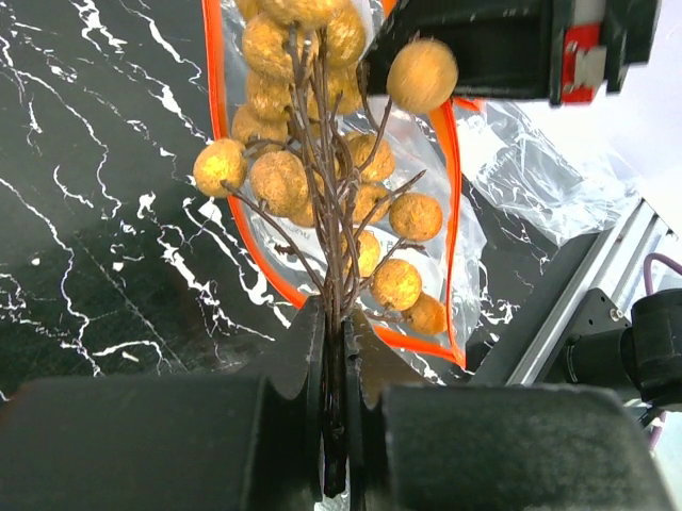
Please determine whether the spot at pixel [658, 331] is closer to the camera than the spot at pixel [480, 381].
Yes.
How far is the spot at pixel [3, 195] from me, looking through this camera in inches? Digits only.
11.1
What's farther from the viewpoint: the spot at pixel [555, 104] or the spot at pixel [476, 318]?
spot at pixel [476, 318]
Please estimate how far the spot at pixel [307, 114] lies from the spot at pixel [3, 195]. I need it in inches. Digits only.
10.2
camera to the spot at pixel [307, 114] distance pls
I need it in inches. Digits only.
5.7
